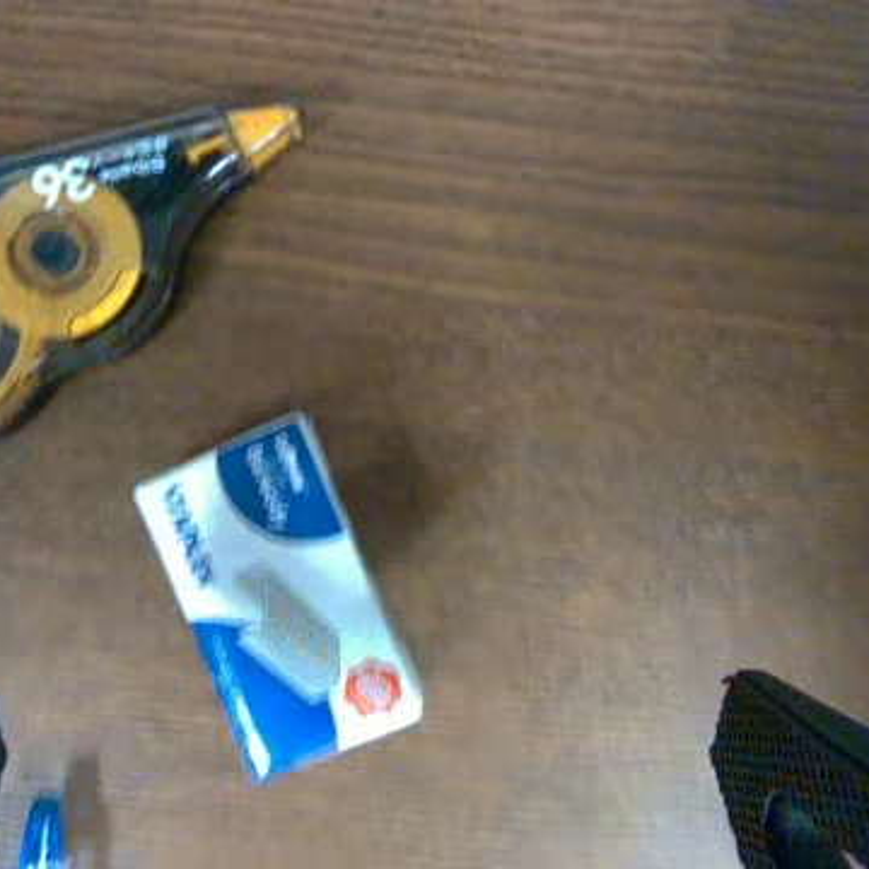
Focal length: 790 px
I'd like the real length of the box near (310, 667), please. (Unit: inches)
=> Around 2.1 in
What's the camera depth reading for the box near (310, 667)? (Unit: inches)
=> Around 4.9 in
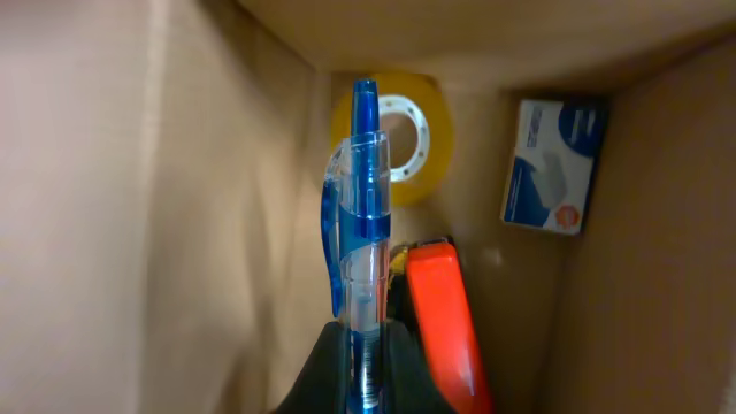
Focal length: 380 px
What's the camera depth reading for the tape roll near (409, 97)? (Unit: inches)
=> Around 6.2 in
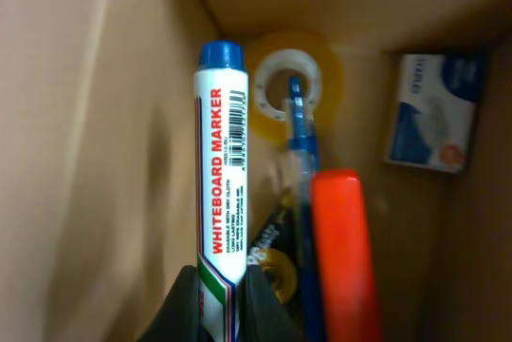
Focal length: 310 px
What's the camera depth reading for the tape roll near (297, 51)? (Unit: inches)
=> Around 6.0 in
